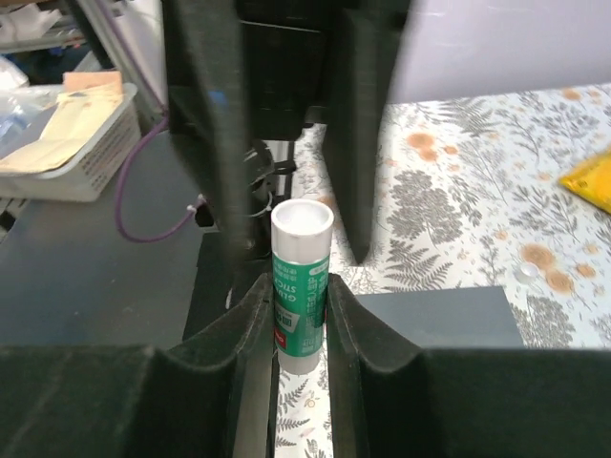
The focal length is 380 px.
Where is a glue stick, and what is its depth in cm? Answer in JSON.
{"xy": [302, 221], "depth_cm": 11.8}
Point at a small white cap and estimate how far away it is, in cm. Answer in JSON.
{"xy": [527, 272], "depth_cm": 47.3}
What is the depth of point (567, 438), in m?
0.029
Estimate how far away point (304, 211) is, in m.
0.120
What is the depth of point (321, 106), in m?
0.169
